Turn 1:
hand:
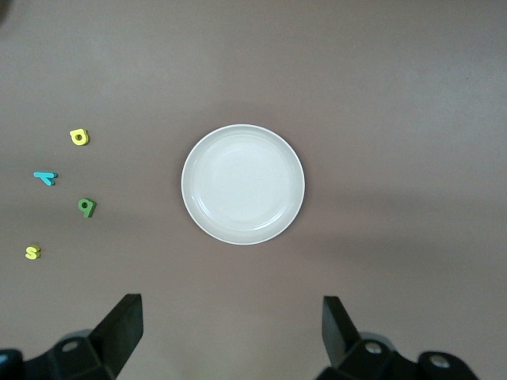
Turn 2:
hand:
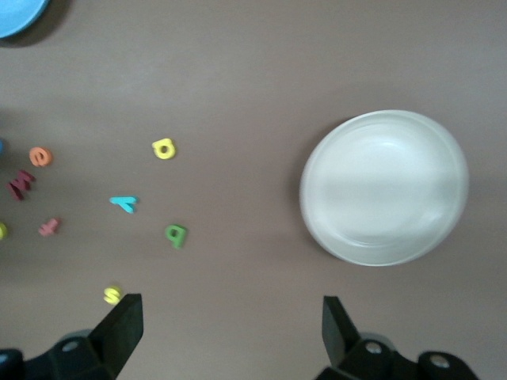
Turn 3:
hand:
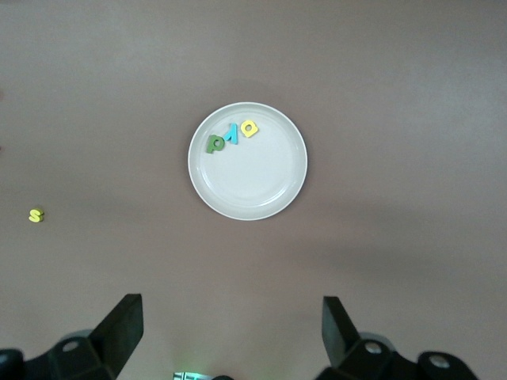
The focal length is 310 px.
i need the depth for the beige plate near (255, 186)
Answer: Close to 53.9cm.
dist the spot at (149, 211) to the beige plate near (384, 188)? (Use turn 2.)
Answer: Just about 32.0cm.
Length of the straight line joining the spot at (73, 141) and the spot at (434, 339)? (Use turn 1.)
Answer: 73.3cm
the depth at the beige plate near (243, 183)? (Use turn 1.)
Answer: It's 51.1cm away.
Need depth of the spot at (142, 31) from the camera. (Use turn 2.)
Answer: It's about 37.9cm away.
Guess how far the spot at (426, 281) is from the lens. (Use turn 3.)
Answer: The camera is 57.6cm from the spot at (426, 281).
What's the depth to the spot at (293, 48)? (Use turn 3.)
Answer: Looks like 48.8cm.
